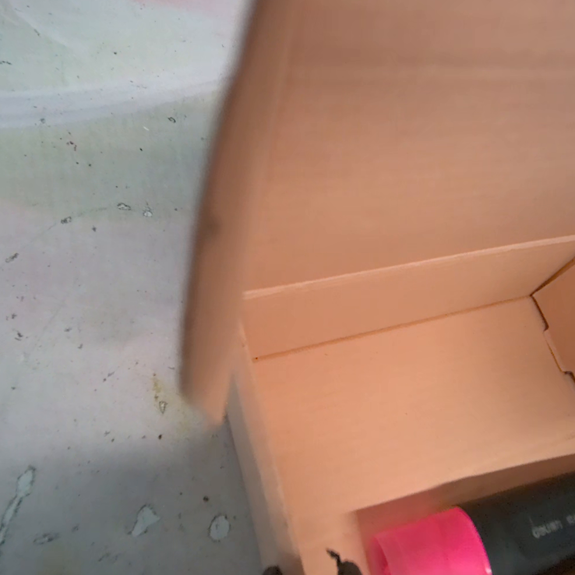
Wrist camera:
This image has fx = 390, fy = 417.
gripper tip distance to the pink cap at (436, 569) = 5 cm.
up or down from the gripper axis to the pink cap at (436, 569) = Down.
